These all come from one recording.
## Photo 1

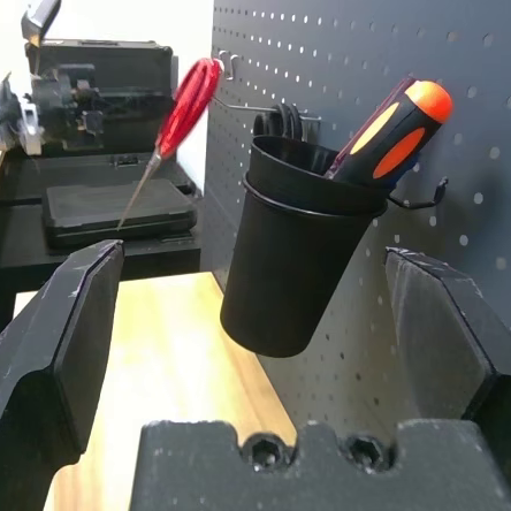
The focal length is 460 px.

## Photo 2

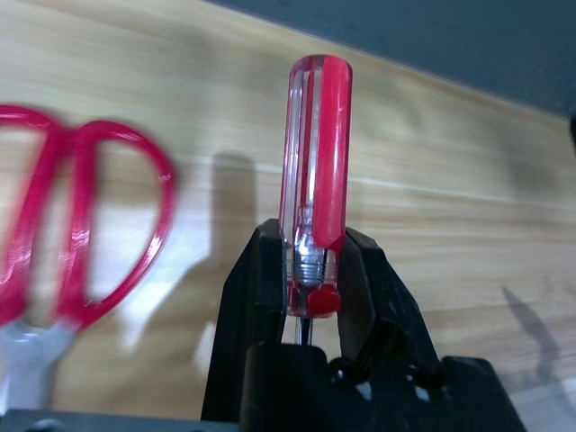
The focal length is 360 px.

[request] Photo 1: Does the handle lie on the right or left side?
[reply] right
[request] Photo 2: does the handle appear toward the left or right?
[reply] left
